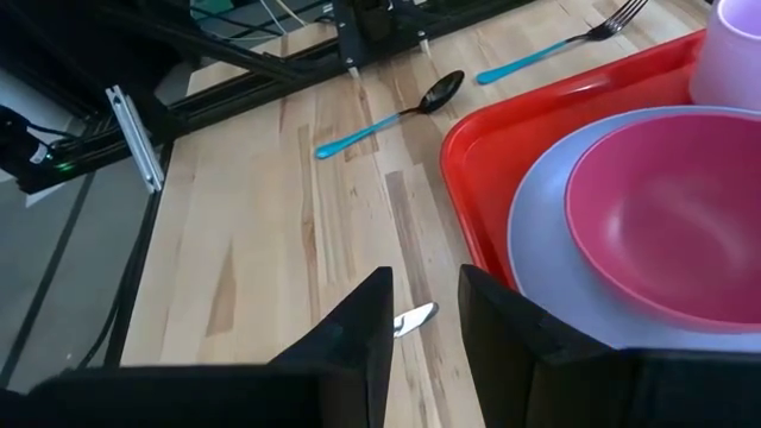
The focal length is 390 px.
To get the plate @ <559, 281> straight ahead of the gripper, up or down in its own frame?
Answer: down
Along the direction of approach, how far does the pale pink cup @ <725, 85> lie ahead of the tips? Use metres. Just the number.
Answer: 0.235
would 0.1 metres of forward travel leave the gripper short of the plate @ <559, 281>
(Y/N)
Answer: Y.
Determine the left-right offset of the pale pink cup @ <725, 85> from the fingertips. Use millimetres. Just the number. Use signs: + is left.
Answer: -266
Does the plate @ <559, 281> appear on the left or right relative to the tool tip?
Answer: right
